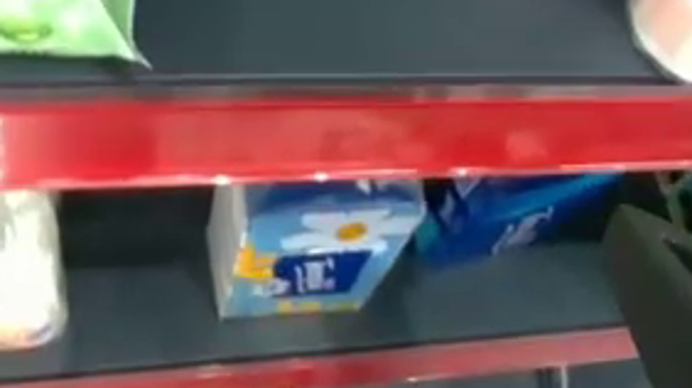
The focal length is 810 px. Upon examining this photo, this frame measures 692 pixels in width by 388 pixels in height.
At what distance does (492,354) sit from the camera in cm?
80.2

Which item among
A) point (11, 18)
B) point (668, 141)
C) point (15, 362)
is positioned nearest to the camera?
point (11, 18)

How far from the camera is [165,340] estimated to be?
0.708 m

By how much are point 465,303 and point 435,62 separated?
0.462 metres

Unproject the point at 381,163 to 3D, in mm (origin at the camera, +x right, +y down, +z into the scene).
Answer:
(15, -13, 377)

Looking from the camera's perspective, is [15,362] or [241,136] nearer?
[241,136]

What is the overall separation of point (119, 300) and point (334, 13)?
0.430 metres

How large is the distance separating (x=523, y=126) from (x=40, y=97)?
0.704ft

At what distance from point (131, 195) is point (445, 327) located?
32.7 centimetres

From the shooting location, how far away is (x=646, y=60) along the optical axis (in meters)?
0.412

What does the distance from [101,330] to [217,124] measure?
41.8cm

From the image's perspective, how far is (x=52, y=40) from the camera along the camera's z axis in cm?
30.9

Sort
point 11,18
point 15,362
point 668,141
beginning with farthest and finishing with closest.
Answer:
point 15,362 > point 668,141 > point 11,18

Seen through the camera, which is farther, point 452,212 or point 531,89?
point 452,212

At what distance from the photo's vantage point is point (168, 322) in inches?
28.21

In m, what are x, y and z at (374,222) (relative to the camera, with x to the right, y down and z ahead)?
(0.019, 0.022, 0.605)

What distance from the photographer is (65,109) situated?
0.323 meters

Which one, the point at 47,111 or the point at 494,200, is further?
the point at 494,200

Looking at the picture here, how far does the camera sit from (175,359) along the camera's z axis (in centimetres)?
70.3

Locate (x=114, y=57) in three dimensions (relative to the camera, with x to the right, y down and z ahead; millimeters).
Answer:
(-98, -57, 337)

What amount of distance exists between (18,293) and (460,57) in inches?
14.94

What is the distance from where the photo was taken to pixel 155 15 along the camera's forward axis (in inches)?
13.92

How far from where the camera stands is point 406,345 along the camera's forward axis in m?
0.768
